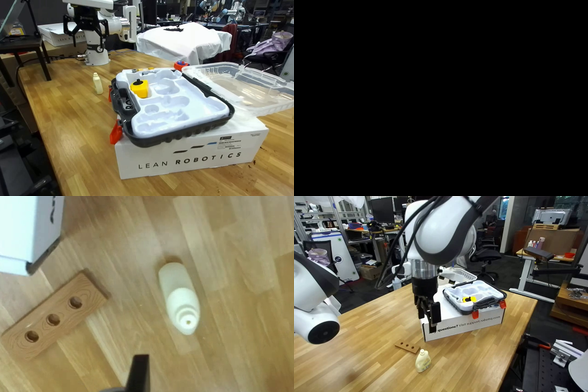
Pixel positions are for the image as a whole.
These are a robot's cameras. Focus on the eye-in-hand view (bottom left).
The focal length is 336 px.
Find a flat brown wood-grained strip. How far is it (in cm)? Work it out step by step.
Location: (65, 311)
Edge pixels: (41, 303), (66, 334)
Apparent size = √((66 - 41)² + (334 - 303)²) = 40 px
True size ≈ 4.1 cm
Depth = focal length × true size / apparent size = 336 × 4.1 / 40 = 34.4 cm
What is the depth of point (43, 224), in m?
0.237
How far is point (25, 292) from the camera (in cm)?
33.6
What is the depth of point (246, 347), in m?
0.397
